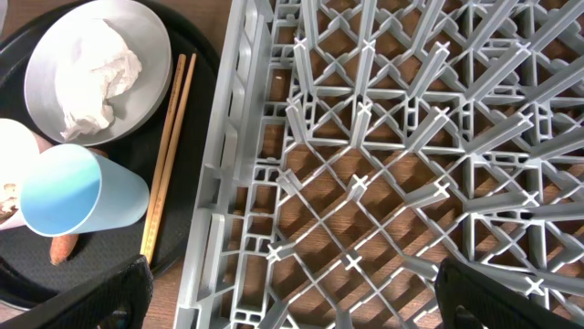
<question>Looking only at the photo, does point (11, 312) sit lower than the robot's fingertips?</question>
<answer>yes</answer>
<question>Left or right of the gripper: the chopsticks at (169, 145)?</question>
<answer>left</answer>
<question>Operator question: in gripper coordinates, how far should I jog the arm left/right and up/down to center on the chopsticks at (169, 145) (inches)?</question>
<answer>left 5.4 in, down 1.9 in</answer>
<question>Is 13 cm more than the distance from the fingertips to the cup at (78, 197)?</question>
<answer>no</answer>
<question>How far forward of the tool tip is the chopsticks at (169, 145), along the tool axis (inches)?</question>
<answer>9.4 in</answer>
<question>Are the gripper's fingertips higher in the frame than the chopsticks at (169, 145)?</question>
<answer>no</answer>
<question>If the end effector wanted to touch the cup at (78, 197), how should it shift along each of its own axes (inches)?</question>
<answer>left 8.5 in, down 3.3 in, forward 7.2 in</answer>
